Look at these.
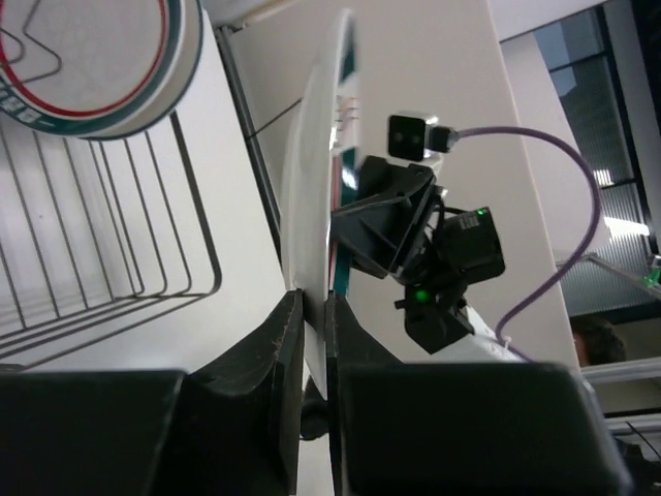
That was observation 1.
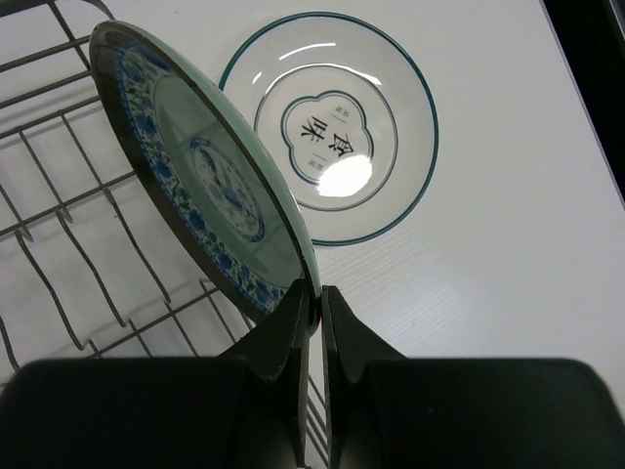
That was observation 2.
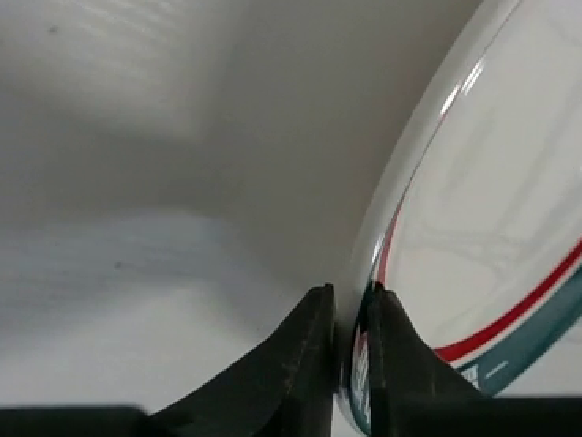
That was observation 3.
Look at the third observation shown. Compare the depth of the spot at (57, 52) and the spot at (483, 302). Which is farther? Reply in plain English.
Of the pair the spot at (57, 52) and the spot at (483, 302), the one farther out is the spot at (483, 302).

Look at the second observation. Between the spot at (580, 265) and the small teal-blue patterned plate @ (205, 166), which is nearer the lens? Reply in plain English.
Of the small teal-blue patterned plate @ (205, 166) and the spot at (580, 265), the one in front from the camera's view is the small teal-blue patterned plate @ (205, 166).

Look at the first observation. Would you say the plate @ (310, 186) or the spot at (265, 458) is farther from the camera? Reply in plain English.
Comparing the plate @ (310, 186) with the spot at (265, 458), the object at greater depth is the plate @ (310, 186).

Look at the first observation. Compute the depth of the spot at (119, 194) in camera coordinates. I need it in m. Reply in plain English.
The spot at (119, 194) is at a depth of 0.480 meters.

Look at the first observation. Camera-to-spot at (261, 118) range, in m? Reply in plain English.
The estimated depth of the spot at (261, 118) from the camera is 1.060 meters.

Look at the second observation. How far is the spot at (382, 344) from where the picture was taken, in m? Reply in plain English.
The z-distance from the camera to the spot at (382, 344) is 0.089 meters.

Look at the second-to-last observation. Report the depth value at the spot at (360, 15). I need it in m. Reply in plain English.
In camera coordinates, the spot at (360, 15) has a depth of 0.359 meters.

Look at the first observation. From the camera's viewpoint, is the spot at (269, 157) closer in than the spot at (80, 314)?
no

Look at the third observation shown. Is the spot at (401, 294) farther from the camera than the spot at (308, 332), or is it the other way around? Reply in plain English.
Of the spot at (401, 294) and the spot at (308, 332), the more distant from the viewpoint is the spot at (401, 294).

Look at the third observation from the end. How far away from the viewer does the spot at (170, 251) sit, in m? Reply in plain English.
The spot at (170, 251) sits 0.543 meters from the camera.

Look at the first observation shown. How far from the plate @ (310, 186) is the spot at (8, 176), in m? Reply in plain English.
The straight-line distance between the spot at (8, 176) and the plate @ (310, 186) is 0.360 meters.

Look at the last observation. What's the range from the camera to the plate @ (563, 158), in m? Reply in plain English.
The plate @ (563, 158) appears at a camera distance of 0.187 meters.

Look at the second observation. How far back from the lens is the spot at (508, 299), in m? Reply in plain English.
Relative to the camera, the spot at (508, 299) sits at a depth of 0.397 meters.

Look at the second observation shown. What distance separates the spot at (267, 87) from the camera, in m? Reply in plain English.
In camera coordinates, the spot at (267, 87) has a depth of 0.337 meters.

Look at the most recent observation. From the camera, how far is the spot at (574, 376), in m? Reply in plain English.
The distance from the camera to the spot at (574, 376) is 0.366 meters.

